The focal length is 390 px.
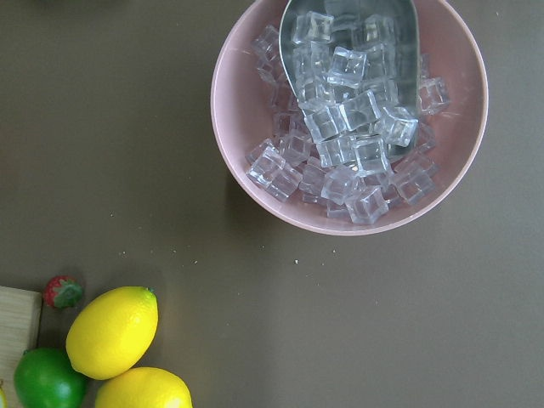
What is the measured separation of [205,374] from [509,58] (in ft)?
1.38

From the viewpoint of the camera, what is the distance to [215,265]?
1.263ft

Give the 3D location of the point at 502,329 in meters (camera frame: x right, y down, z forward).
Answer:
(0.212, 0.117, 0.363)

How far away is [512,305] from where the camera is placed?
0.36 meters

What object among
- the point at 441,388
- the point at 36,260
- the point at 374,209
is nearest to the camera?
the point at 374,209

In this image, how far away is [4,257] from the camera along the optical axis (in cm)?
40.1

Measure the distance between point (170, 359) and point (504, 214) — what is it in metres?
0.35

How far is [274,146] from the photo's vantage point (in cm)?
34.1

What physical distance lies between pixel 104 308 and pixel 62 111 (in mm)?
209

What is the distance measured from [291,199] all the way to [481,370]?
0.24 meters

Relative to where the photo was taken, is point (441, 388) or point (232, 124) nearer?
point (232, 124)

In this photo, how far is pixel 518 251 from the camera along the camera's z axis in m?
0.36

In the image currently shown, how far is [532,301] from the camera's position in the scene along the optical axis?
1.187 ft

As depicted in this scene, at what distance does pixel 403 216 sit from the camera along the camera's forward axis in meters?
0.29

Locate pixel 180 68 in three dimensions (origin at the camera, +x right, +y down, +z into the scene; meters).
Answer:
(-0.093, -0.135, 0.396)

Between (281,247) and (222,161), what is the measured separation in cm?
10.3

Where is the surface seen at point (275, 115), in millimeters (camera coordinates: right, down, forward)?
(3, -81, 365)

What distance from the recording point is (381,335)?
1.216ft

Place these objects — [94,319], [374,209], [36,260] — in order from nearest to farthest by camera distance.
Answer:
[374,209] → [94,319] → [36,260]

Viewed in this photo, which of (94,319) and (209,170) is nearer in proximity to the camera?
(94,319)

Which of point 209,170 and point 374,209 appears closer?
point 374,209

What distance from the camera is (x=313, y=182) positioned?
1.055 ft

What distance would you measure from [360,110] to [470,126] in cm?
8.1
